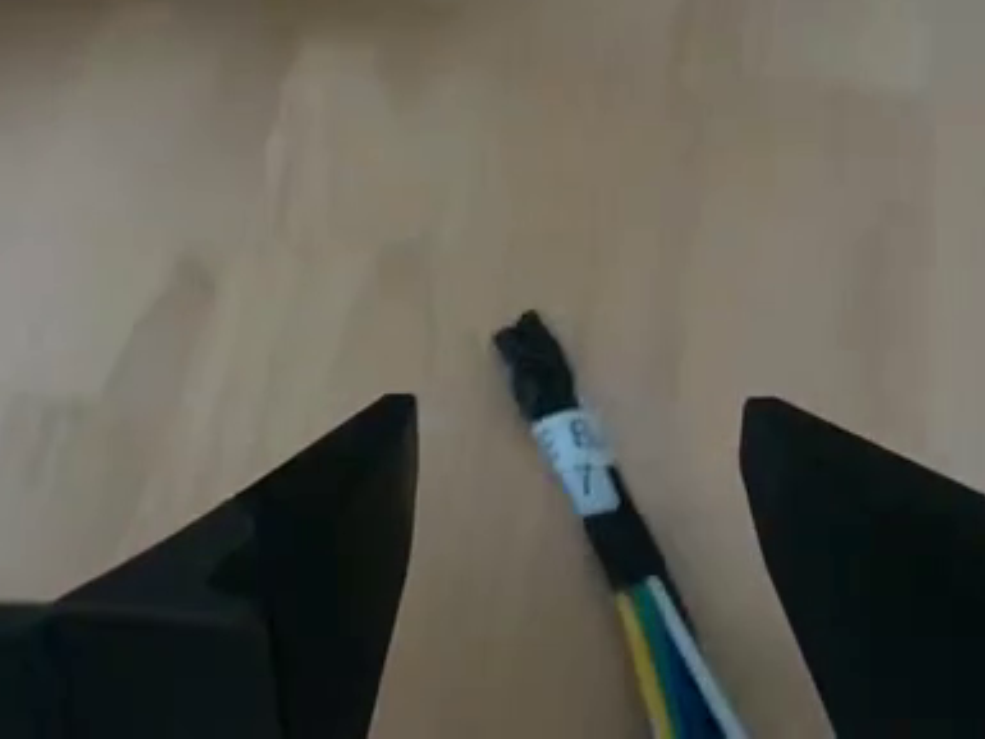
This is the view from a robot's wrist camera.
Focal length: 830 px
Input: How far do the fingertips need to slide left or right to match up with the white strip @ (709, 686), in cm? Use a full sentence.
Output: The left-right offset of the white strip @ (709, 686) with respect to the end effector is 1.9 cm to the right.
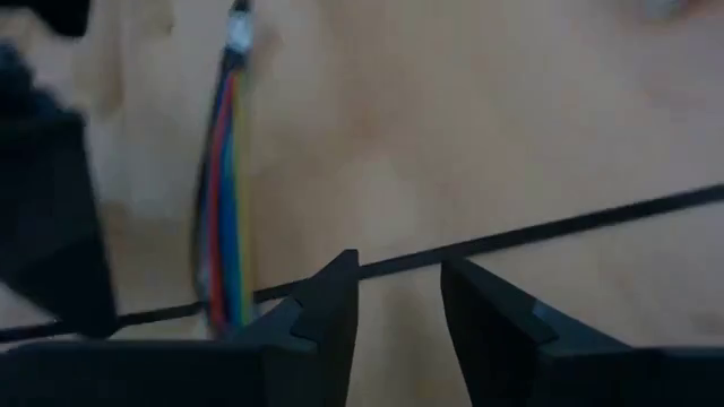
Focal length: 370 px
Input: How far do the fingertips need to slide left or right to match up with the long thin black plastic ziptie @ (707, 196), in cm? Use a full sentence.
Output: The left-right offset of the long thin black plastic ziptie @ (707, 196) with respect to the end effector is 9.1 cm to the right.
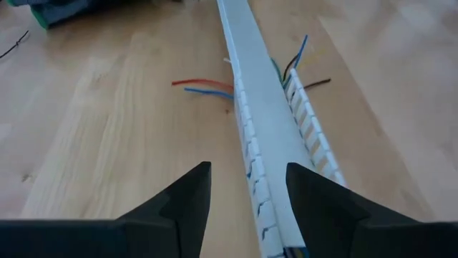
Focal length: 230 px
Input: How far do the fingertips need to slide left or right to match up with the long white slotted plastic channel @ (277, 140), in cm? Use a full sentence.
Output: The left-right offset of the long white slotted plastic channel @ (277, 140) with respect to the end effector is 2.3 cm to the right.
